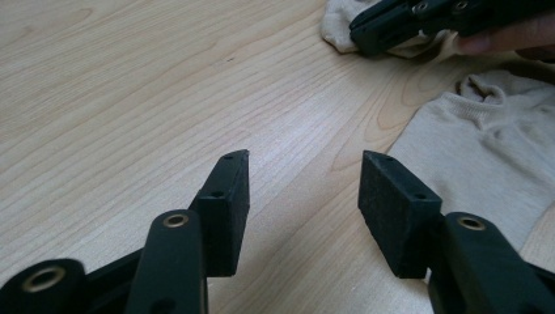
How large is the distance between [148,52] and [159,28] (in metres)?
0.030

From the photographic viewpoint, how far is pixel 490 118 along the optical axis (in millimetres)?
175

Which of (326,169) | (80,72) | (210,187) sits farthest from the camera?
(80,72)

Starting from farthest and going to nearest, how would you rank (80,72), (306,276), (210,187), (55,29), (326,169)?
(55,29) → (80,72) → (326,169) → (306,276) → (210,187)

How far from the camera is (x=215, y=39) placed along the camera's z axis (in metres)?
0.213

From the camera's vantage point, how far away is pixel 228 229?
75 mm

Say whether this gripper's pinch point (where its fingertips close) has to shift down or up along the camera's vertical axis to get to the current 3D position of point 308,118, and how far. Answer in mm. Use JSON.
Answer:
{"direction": "up", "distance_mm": 32}

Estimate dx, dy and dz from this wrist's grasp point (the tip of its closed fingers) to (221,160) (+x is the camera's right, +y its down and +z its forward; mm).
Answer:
(-28, -6, -19)

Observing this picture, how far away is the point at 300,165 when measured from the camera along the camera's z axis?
0.159 meters

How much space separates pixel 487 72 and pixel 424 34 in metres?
0.059

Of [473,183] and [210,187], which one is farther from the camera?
[473,183]

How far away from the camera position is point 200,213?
0.241 feet

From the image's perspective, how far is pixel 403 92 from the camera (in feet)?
0.649

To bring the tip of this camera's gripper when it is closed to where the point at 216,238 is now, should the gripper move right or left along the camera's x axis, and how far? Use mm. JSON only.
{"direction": "left", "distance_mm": 26}

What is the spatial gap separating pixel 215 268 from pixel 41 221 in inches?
4.20

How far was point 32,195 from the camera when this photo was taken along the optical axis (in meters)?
0.138

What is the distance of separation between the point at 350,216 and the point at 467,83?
13.7cm

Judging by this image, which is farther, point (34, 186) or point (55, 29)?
point (55, 29)

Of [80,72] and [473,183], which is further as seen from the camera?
[80,72]

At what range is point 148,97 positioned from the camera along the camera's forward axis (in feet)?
0.581

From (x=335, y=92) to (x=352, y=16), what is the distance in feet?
0.223

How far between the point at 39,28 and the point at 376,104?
9.64 inches

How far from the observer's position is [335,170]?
0.522ft

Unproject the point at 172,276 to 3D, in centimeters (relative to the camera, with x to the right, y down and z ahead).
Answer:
(-1.9, 2.2, 5.2)

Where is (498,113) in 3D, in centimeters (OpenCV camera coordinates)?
(13.7, -2.8, 17.5)

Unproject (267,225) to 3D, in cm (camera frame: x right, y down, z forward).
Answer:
(-0.5, 3.3, 13.9)

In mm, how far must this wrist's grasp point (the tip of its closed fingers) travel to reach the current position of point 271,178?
42
